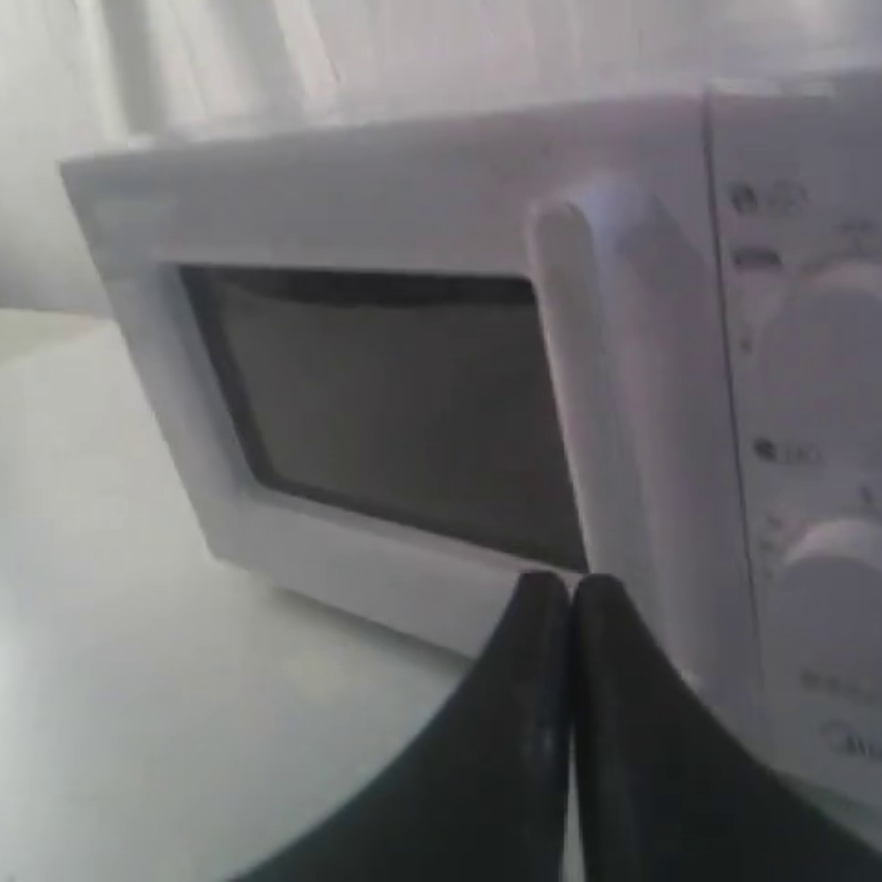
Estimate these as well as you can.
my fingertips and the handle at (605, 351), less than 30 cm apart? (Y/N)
Y

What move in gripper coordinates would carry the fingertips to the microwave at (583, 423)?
right: 0.9 cm, down: 2.6 cm and forward: 14.3 cm

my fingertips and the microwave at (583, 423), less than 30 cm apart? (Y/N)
Y

